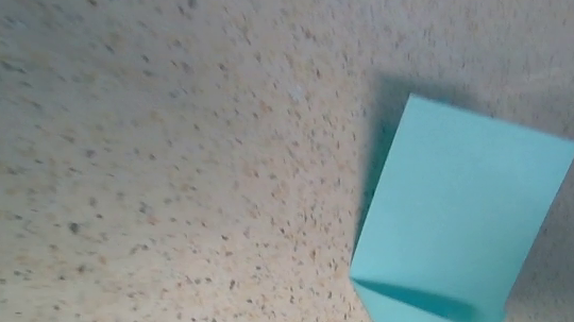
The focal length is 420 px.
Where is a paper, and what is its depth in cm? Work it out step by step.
Pixel: (469, 185)
Edges: (371, 203), (527, 251)
Size in the image = √((527 - 371)² + (251 - 203)²) = 163 px
Physical size ≈ 9.0 cm
Distance = focal length · physical size / size in the image = 420 · 9.0 / 163 = 23.2 cm
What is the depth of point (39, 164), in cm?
15.0
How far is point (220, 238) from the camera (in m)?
0.19
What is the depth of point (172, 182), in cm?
17.4
